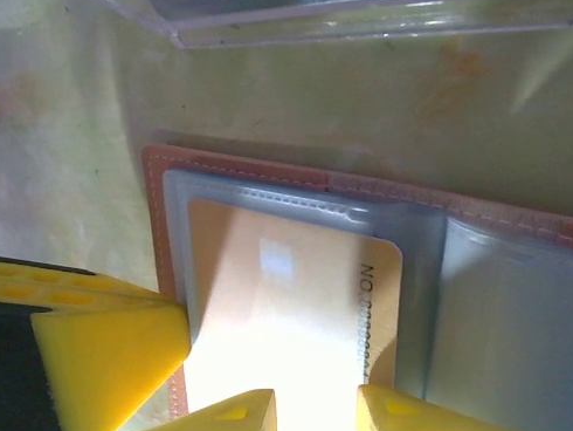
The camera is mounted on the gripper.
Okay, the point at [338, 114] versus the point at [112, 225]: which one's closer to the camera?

point at [338, 114]

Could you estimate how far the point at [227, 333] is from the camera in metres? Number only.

0.120

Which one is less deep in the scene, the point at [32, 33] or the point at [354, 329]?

point at [354, 329]

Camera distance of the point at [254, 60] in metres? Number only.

0.099

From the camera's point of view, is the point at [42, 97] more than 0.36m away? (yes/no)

no

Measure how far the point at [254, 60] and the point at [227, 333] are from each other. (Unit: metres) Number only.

0.068

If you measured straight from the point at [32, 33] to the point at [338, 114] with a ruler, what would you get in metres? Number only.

0.117

